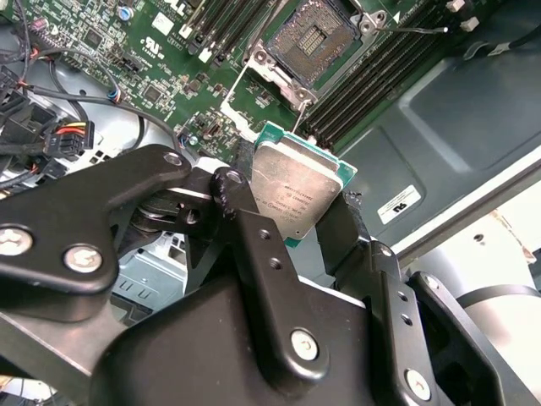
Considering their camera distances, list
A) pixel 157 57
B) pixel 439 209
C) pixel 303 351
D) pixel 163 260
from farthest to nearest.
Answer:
1. pixel 163 260
2. pixel 157 57
3. pixel 439 209
4. pixel 303 351

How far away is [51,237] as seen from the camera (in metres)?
0.063

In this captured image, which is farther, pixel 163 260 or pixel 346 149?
pixel 346 149

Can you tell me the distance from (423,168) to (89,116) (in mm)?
292

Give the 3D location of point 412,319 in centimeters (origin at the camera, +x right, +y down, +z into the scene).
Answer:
(3.8, 3.1, 8.8)

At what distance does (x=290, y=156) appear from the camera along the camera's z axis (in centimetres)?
13.6

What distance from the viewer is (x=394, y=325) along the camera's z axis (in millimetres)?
82

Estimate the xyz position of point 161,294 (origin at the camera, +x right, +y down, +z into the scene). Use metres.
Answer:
(-0.103, 0.089, 0.318)

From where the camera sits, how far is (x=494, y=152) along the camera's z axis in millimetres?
192

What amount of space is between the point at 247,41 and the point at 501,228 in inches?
14.10

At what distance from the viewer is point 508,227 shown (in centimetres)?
39.8

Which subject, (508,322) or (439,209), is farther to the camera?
(508,322)

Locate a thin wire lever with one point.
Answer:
[299, 117]

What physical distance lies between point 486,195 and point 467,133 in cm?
6.2

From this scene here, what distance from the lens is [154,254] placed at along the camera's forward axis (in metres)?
0.289

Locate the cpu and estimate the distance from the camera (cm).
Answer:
(293, 188), 14.2 cm

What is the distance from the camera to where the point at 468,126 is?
0.219 metres

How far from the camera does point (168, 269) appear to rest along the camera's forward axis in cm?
30.2

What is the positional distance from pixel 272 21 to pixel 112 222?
0.744ft
